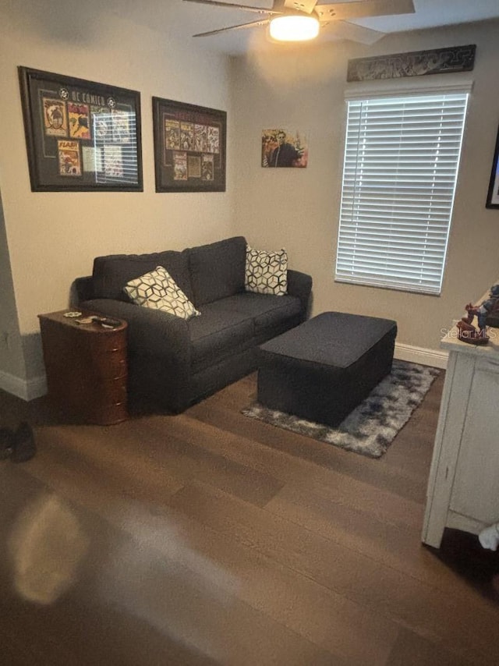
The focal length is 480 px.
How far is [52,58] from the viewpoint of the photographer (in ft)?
9.57

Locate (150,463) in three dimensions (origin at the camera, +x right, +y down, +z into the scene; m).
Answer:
(-0.53, 0.71, 2.57)

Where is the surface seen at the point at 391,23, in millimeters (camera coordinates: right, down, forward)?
(979, -2144, 3291)

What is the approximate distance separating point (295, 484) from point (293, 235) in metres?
2.63

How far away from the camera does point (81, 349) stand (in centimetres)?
285

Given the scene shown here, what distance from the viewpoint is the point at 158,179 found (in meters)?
3.81

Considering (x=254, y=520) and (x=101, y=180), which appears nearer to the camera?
(x=254, y=520)

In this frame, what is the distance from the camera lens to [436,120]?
359 cm

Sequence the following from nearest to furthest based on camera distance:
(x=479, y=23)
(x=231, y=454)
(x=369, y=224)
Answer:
(x=231, y=454) → (x=479, y=23) → (x=369, y=224)

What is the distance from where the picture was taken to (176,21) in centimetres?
334

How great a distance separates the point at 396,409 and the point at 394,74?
8.29 ft

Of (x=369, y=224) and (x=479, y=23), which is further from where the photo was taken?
(x=369, y=224)

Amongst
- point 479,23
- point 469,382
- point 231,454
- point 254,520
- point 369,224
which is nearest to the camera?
point 469,382

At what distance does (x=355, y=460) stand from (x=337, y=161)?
103 inches

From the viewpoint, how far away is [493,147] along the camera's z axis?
341 centimetres

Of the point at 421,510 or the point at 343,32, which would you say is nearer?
the point at 421,510

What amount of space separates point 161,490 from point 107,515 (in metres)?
0.28

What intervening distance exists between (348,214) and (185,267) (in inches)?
59.0

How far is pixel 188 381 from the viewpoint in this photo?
120 inches

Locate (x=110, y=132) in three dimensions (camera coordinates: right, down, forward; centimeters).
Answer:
(-98, -140, 334)

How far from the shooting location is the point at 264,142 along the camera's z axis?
4.39 m

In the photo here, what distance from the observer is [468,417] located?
1.85 metres

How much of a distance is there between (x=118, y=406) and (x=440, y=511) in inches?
75.2
